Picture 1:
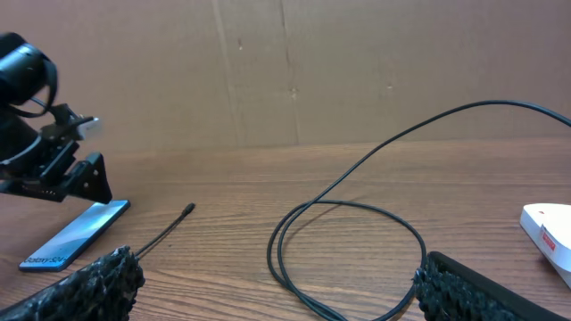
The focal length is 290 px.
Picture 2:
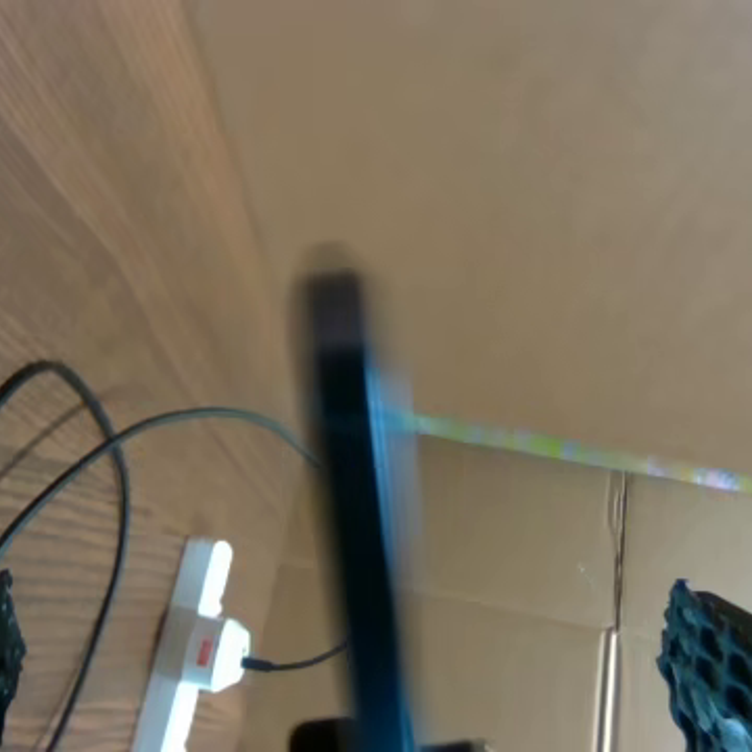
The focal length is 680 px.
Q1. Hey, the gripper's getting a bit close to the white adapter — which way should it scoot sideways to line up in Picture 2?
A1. Left

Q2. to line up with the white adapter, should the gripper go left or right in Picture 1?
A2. Right

